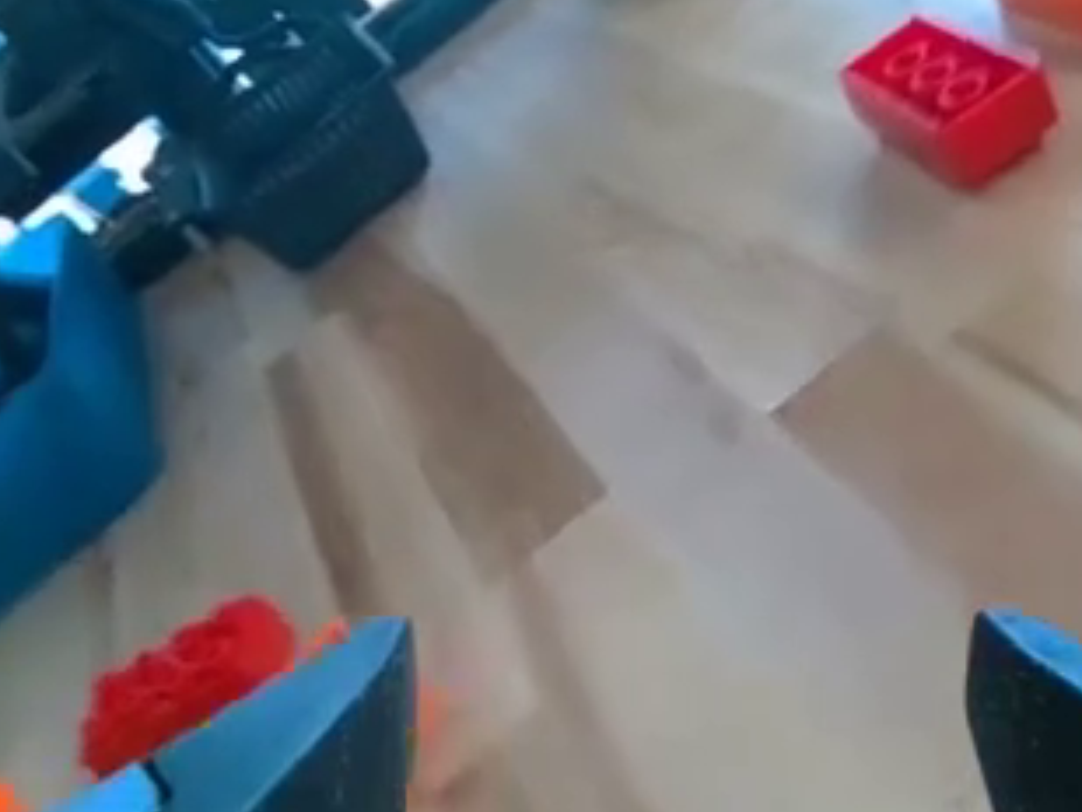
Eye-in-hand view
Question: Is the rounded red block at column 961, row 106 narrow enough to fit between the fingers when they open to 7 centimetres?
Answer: yes

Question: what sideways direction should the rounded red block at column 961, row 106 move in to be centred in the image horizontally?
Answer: left

